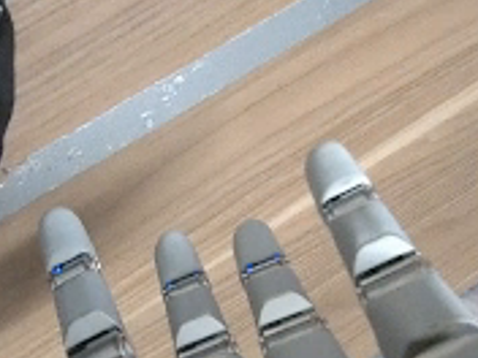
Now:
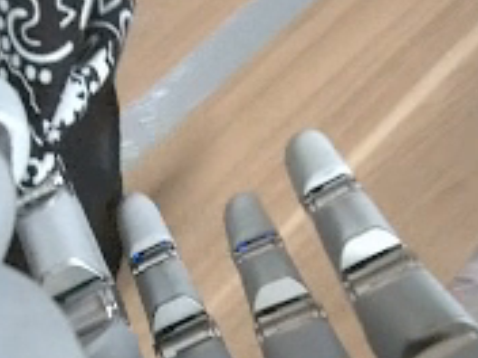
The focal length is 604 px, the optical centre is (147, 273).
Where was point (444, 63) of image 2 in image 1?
[446, 108]
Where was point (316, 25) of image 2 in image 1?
[323, 52]
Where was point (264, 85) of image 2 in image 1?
[269, 94]
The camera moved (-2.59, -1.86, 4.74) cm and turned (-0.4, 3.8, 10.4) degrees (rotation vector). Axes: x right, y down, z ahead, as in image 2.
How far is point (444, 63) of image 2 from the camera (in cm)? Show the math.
In image 1: (446, 108)
Lens distortion: small, but non-square pixels can throw off triangulation
Estimated depth ≈ 33.9 cm
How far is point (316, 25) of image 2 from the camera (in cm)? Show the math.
In image 1: (323, 52)
Lens distortion: small, but non-square pixels can throw off triangulation
Estimated depth ≈ 26.8 cm
